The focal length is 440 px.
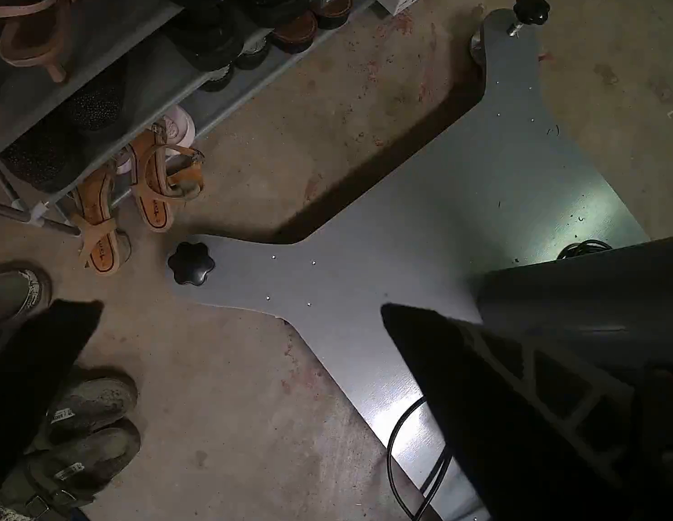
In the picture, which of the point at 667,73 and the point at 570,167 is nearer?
the point at 570,167

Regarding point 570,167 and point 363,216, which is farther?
point 570,167

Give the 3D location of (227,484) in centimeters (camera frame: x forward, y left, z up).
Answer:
(68.2, 15.9, -35.3)

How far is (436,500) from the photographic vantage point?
0.638 m

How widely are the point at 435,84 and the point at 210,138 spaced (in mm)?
411

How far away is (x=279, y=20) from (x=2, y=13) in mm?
339

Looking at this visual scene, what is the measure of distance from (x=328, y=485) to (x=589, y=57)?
2.946ft

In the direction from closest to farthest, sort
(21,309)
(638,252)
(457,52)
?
1. (638,252)
2. (21,309)
3. (457,52)

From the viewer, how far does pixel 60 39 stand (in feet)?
0.940

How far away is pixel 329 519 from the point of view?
70.3 centimetres

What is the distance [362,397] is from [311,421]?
123 millimetres

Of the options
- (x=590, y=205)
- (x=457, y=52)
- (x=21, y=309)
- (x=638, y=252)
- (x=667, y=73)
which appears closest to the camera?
(x=638, y=252)

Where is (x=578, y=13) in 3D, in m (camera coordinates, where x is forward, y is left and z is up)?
(0.847, -0.506, 0.481)

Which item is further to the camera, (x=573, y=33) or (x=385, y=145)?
(x=573, y=33)

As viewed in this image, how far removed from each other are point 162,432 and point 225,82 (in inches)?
22.35

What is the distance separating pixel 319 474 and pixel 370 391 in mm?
180

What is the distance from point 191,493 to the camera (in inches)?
26.40

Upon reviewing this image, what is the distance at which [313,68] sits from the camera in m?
0.754

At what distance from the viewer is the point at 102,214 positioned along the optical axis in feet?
1.983

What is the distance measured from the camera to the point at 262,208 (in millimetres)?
719

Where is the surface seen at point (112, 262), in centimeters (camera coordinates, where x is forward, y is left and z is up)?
(64.0, 34.1, -1.2)

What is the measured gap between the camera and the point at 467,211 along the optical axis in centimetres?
68.9

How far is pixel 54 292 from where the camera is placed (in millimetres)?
656
